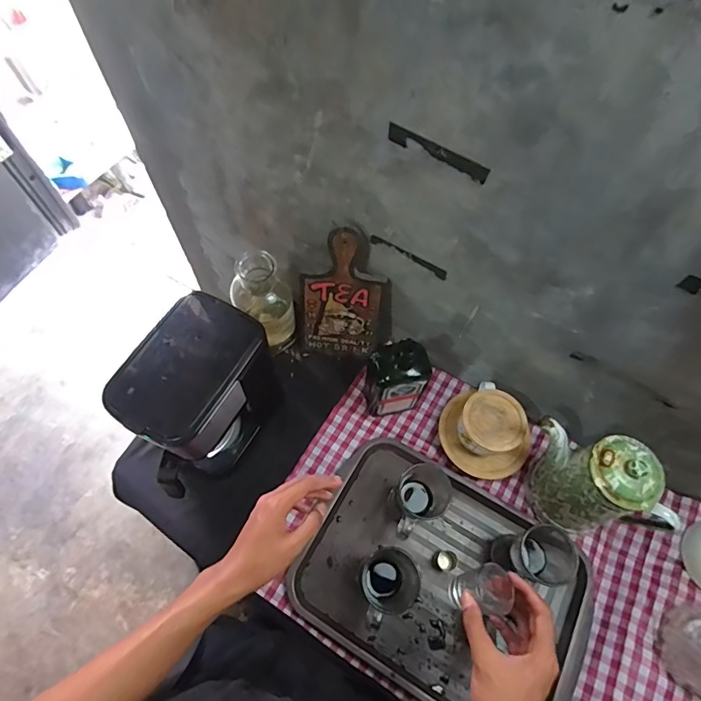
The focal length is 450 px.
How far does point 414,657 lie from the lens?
647 mm

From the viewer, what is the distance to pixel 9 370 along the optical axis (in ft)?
5.226

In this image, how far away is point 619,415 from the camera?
0.679 meters

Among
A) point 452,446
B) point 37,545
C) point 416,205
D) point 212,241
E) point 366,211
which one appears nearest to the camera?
point 416,205

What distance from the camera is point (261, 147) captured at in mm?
644

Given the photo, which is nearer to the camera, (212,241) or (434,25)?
(434,25)

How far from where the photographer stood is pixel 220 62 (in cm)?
56.4

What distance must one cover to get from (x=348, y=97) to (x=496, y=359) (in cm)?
46.0

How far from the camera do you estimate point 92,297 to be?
72.29 inches

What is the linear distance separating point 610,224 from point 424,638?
24.14 inches

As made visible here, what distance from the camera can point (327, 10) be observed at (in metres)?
0.427

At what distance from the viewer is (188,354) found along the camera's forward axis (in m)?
0.574

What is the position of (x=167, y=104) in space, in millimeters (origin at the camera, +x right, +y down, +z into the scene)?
(-289, -387, 705)

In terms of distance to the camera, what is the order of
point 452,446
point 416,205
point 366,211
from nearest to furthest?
point 416,205, point 366,211, point 452,446

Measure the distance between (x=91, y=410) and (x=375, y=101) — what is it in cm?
147.6

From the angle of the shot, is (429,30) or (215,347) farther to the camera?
(215,347)

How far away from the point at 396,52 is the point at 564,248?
26.6cm

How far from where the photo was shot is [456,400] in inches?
31.57

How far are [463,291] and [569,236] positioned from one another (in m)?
0.187

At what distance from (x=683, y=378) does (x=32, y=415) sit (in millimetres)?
1799

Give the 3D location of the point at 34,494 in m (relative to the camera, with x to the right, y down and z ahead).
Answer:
(-0.999, 0.456, 1.416)

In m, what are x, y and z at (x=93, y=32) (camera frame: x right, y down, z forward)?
(-0.376, -0.464, 0.653)

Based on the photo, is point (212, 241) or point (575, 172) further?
point (212, 241)
